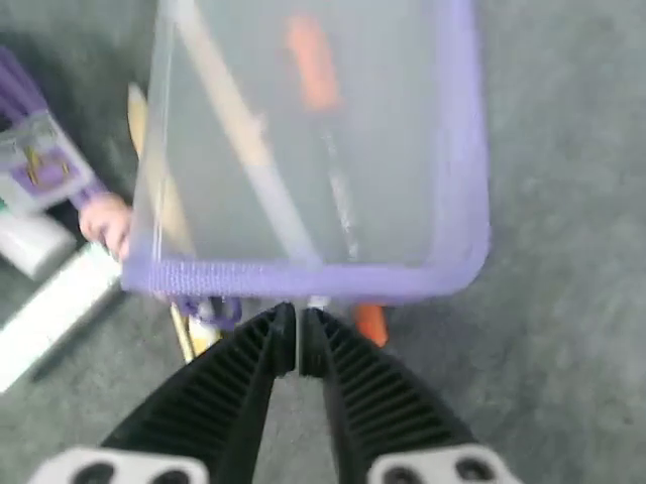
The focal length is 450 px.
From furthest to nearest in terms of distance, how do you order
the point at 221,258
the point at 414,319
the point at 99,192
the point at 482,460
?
the point at 414,319
the point at 99,192
the point at 221,258
the point at 482,460

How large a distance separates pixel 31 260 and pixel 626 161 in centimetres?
25.9

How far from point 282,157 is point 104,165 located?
0.080 m

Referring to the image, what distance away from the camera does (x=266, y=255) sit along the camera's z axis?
0.150m

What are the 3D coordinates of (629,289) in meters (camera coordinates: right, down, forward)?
(0.137, 0.022, 0.212)

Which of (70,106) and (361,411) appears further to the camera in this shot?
(70,106)

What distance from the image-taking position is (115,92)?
0.188 metres

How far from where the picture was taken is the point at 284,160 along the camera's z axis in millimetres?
154

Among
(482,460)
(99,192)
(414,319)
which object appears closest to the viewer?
(482,460)

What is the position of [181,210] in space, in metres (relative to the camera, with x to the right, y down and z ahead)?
(-0.051, -0.011, 0.152)

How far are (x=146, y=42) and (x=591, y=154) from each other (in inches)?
8.21

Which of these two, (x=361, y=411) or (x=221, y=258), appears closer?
(x=361, y=411)

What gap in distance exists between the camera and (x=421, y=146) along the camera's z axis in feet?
0.510

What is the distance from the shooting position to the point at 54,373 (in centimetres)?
17.2

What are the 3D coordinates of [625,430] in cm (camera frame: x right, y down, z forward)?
(13.0, 8.4, 20.3)

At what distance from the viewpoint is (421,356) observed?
0.193 meters

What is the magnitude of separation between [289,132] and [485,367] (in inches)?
5.05

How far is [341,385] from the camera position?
9.7 centimetres

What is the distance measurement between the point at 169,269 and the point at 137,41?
0.388 feet

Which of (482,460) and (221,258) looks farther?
(221,258)

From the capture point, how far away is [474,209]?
148mm

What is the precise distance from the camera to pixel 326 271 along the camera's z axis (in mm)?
130

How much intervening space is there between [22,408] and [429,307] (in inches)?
6.40
